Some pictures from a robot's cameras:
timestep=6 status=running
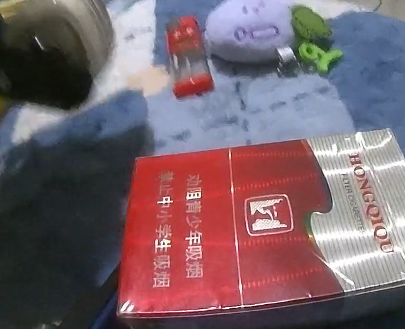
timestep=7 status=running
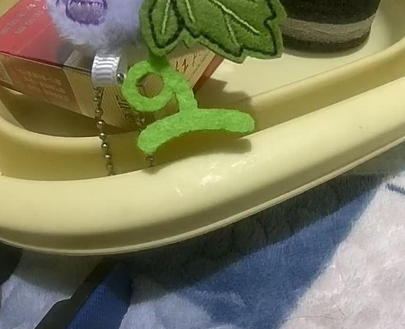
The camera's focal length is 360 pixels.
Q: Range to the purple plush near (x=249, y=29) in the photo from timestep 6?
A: Roughly 18 cm.
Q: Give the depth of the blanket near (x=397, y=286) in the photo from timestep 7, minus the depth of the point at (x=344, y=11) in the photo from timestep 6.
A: -12 cm.
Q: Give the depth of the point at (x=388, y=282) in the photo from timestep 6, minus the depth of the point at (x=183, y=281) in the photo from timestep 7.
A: -3 cm.
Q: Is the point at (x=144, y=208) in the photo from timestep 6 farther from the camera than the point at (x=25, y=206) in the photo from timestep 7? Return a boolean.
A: True
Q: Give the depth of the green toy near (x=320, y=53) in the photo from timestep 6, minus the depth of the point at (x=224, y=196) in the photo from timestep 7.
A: 10 cm.
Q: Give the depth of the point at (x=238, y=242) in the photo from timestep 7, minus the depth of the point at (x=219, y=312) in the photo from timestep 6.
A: 3 cm.
